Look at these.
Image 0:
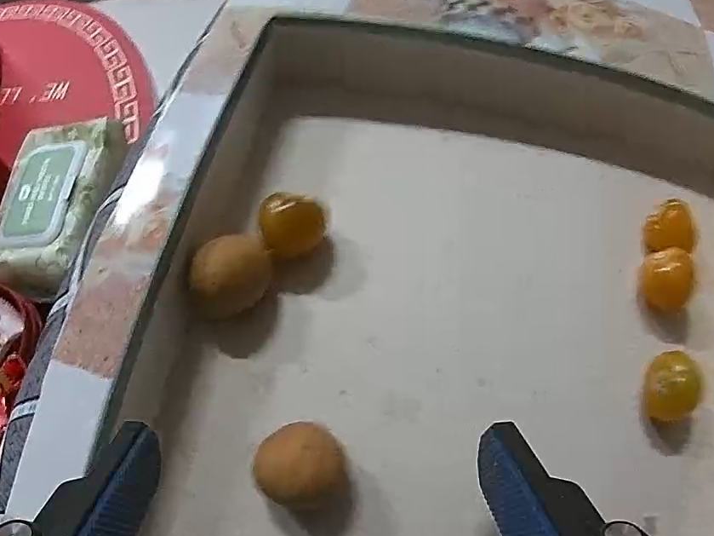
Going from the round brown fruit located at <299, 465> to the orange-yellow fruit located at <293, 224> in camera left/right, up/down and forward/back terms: 0.3 centimeters left, 6.6 centimeters up and 3.5 centimeters forward.
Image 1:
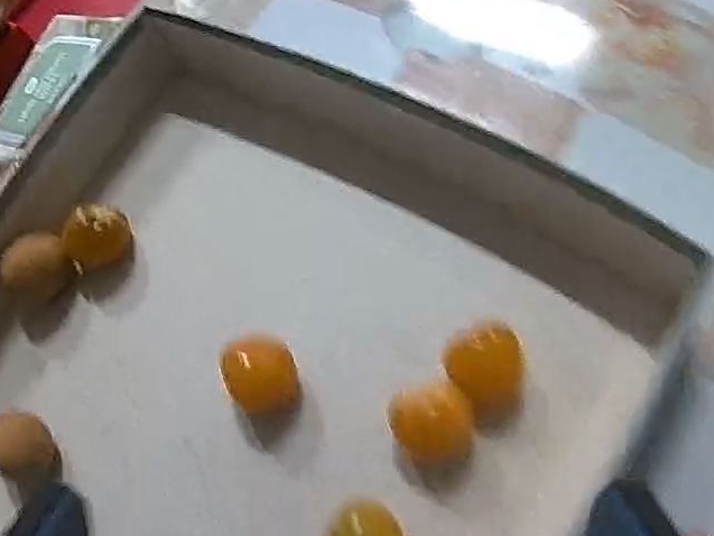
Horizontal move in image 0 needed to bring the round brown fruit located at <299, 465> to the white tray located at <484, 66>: right.
